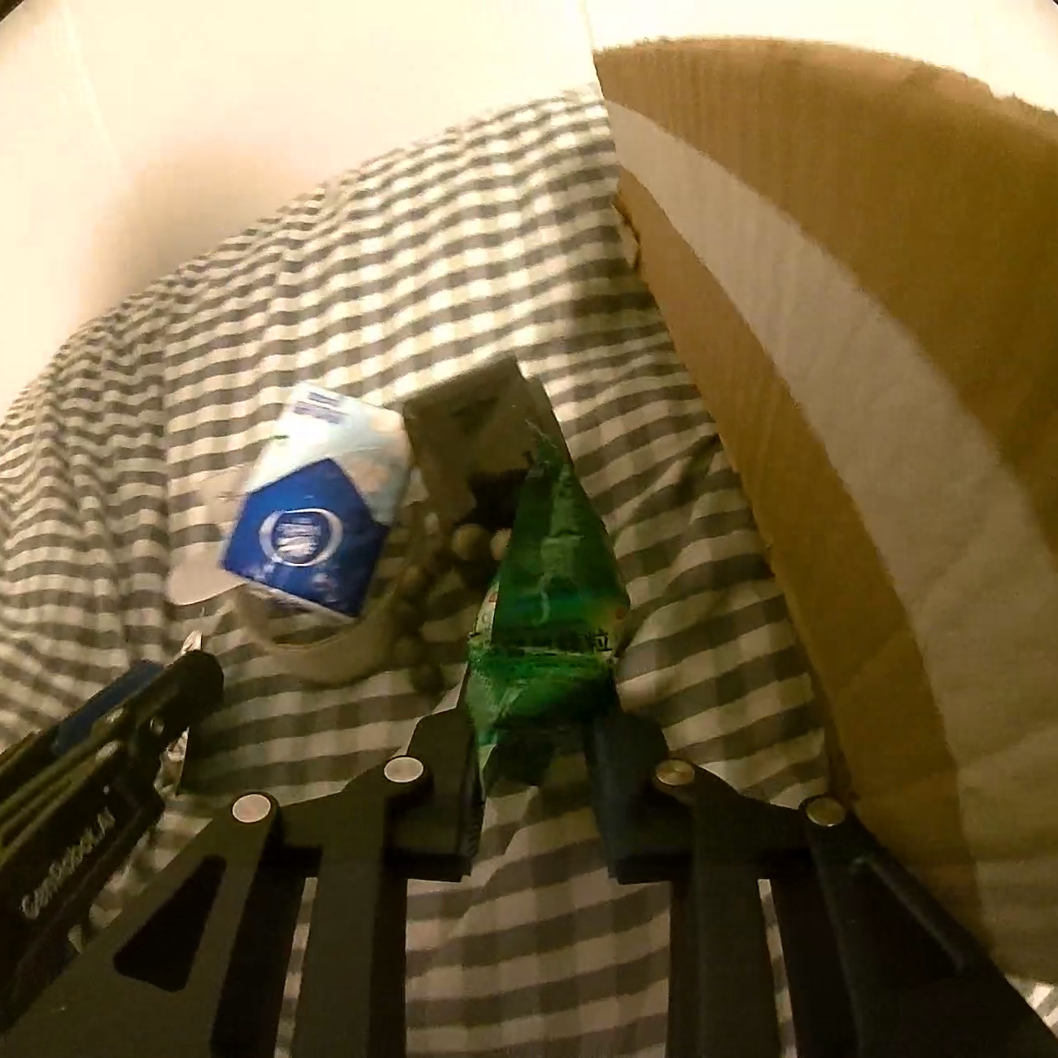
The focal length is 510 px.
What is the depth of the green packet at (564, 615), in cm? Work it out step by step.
Actual size ≈ 2.9 cm
Opposite edges: (482, 604), (622, 623)
Size in the image = √((622 - 482)² + (623 - 604)²) = 141 px
Distance = focal length × actual size / size in the image = 510 × 2.9 / 141 = 10.5 cm
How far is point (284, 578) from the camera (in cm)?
14.0
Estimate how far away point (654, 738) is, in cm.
8.8
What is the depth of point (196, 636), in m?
0.192
